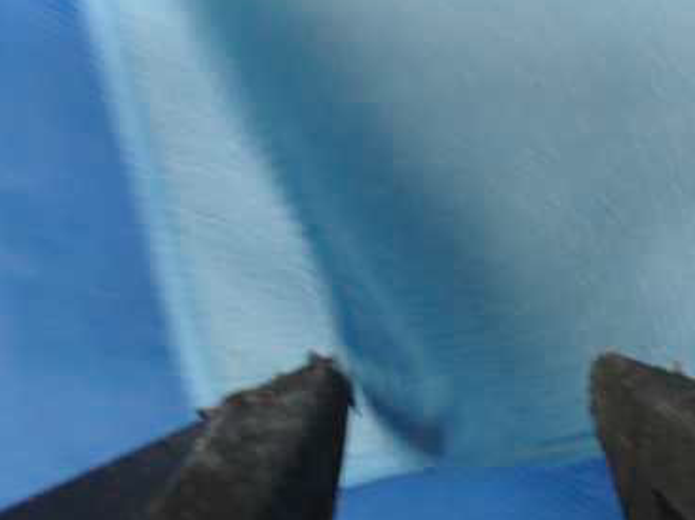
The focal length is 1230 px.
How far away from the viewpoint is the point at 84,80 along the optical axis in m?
0.213

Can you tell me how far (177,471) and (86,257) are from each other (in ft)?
0.360

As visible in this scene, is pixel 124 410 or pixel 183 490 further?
pixel 124 410

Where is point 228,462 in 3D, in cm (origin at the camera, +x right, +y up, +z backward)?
(-1.1, -1.8, -10.9)

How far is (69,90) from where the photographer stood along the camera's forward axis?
21.3 cm

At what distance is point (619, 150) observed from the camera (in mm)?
198

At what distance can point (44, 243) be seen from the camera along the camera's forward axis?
0.690ft

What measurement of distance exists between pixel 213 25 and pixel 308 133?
2.4cm

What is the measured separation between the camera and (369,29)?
205mm

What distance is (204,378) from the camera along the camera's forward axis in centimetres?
20.2

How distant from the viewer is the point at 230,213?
0.670 feet

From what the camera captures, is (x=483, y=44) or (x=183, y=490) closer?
(x=183, y=490)

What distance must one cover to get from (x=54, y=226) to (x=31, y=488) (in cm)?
4.4

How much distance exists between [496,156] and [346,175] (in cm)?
2.5

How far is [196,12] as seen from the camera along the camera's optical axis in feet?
0.685

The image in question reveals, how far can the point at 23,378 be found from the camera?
0.209 metres

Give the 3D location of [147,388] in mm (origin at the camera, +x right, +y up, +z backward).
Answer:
(-33, -21, -206)

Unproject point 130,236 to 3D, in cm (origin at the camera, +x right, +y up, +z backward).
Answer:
(-3.6, 0.4, -20.9)

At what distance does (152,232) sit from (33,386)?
3.3 cm

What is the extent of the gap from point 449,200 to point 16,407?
8.1 centimetres
